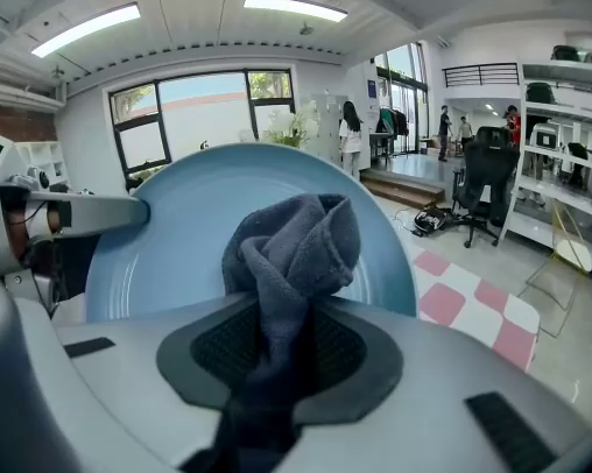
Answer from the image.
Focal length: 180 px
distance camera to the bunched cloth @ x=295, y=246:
10 cm
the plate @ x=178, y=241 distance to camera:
15 cm
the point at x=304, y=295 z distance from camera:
9 cm
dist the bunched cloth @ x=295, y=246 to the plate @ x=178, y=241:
12 cm
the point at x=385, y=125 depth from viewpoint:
354 cm
